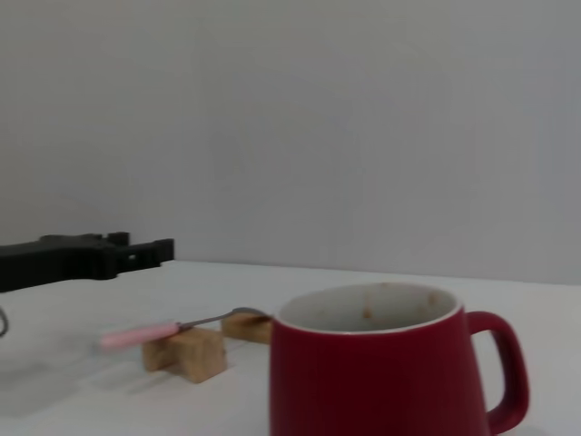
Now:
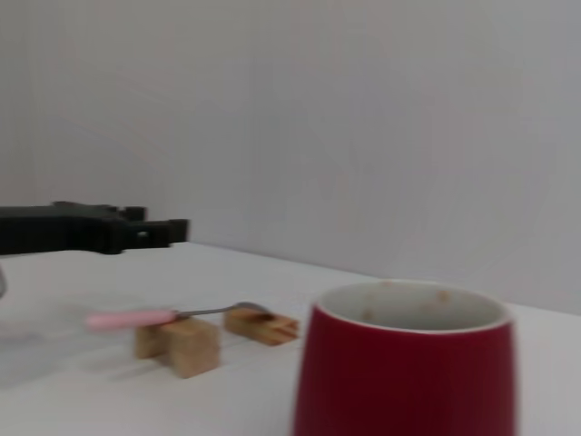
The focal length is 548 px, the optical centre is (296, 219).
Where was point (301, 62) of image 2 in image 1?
[265, 74]
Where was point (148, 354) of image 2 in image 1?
[158, 366]
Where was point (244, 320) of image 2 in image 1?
[242, 324]
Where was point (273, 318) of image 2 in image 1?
[270, 319]
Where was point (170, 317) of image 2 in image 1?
[174, 329]
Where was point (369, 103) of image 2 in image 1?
[334, 106]
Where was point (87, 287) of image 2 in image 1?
[83, 313]
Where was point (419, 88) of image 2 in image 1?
[379, 88]
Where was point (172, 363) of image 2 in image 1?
[183, 371]
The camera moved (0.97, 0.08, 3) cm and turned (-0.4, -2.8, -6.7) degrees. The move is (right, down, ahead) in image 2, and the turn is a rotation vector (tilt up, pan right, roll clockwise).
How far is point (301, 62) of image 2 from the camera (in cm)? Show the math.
Match in image 1: (265, 74)
Lens distortion: small
Without the rotation = (265, 74) rotated by (0.4, 2.8, 6.7) degrees = (309, 69)
Parallax in x = 309 - 301 = 8 px, too small to triangulate
Depth by eye ~ 67.7 cm
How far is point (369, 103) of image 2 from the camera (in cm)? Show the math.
Match in image 1: (334, 106)
Lens distortion: small
Without the rotation = (334, 106) rotated by (0.4, 2.8, 6.7) degrees = (374, 108)
Parallax in x = 374 - 369 = 5 px, too small to triangulate
Depth by eye ~ 62.5 cm
